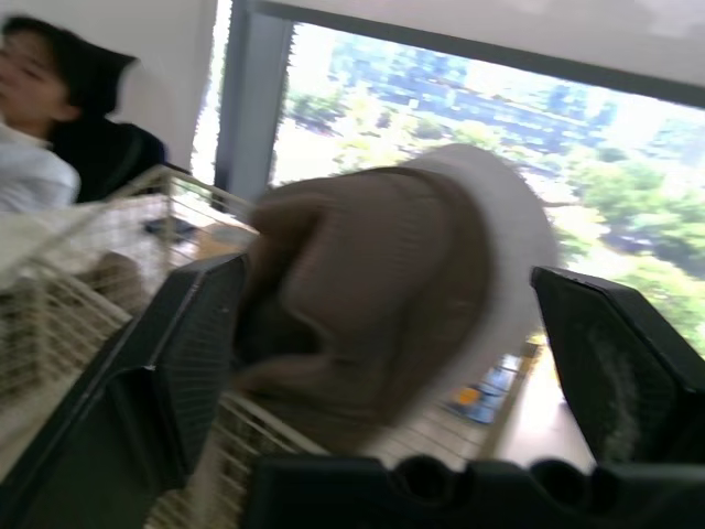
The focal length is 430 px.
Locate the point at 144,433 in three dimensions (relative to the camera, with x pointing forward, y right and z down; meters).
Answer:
(0.064, -0.031, 0.026)

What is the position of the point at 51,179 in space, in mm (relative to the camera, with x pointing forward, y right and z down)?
(829, -585, -162)

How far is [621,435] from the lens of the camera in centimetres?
7.0

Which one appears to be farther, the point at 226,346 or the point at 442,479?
the point at 226,346

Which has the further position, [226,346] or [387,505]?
[226,346]

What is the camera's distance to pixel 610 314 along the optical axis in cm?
7.4

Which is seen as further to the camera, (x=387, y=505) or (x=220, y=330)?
(x=220, y=330)

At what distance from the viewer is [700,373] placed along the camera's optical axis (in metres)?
0.061

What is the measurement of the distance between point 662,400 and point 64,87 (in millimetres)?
1064

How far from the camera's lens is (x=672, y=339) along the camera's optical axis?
0.067 metres

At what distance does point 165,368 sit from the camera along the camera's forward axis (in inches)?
2.49

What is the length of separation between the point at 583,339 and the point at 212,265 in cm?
7.4

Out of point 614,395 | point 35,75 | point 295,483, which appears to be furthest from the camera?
point 35,75

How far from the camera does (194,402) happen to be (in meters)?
0.072

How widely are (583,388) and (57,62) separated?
1.060 metres

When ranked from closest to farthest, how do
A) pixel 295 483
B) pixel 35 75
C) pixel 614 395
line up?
pixel 295 483 → pixel 614 395 → pixel 35 75

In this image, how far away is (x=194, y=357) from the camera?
0.073 meters

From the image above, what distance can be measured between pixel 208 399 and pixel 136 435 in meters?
0.016

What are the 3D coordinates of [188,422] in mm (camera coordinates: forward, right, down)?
(70, -27, 26)

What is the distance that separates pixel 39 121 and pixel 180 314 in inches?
40.39

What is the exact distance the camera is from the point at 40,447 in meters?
0.053

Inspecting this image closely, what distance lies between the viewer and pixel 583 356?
0.267ft
